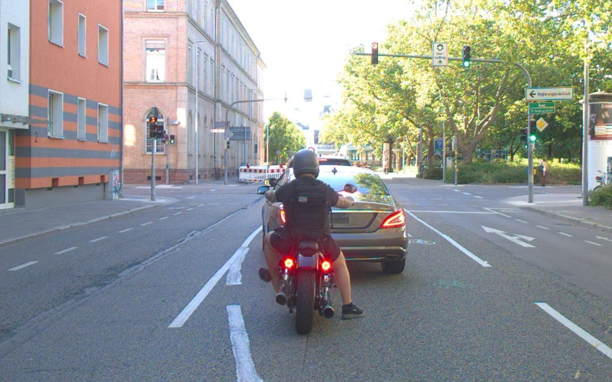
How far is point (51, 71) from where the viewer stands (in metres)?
23.6

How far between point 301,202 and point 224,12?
57798 millimetres

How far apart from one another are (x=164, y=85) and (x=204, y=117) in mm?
7193

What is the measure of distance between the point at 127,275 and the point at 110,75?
20262 millimetres

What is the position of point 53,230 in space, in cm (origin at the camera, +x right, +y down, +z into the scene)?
(-554, 83, 1737)

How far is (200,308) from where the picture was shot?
830 cm

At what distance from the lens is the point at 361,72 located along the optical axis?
249 feet

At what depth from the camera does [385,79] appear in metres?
69.5

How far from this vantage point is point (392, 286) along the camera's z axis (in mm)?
9473

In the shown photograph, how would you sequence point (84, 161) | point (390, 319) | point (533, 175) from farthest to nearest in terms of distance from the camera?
point (533, 175) → point (84, 161) → point (390, 319)

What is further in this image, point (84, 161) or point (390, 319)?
point (84, 161)

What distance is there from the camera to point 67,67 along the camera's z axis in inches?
987

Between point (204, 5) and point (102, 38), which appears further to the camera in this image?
point (204, 5)

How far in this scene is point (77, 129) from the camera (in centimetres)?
2618

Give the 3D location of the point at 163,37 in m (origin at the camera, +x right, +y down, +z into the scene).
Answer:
(-8.82, -9.14, 48.25)

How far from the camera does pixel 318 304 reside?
7.06m

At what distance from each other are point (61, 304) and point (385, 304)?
3.60 m

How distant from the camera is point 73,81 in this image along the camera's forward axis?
2561cm

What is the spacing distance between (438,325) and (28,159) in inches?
694

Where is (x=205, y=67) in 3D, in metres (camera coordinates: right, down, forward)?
(-7.33, -8.59, 56.70)

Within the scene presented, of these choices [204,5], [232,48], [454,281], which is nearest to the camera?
[454,281]

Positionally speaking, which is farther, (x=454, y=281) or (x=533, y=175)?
(x=533, y=175)

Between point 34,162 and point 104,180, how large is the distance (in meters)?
7.20
